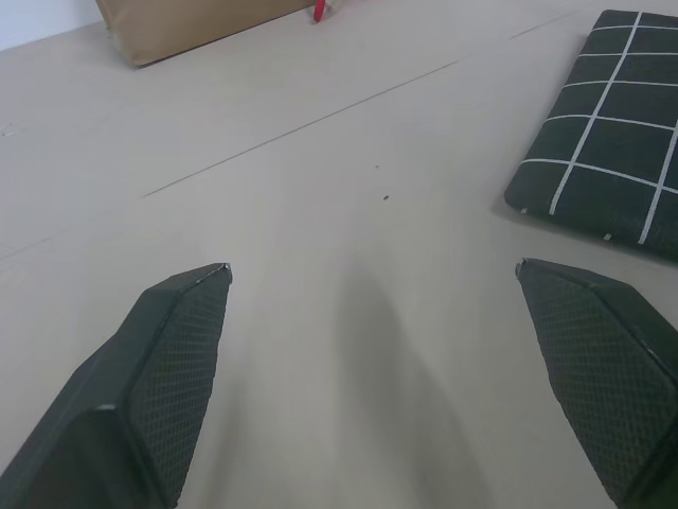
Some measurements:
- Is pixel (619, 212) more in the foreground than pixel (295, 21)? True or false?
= True
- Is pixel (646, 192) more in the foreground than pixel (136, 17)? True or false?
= True
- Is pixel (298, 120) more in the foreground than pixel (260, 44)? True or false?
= True
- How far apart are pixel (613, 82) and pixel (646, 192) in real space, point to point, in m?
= 0.084
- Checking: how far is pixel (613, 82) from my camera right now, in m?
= 0.214
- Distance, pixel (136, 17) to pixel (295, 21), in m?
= 0.128
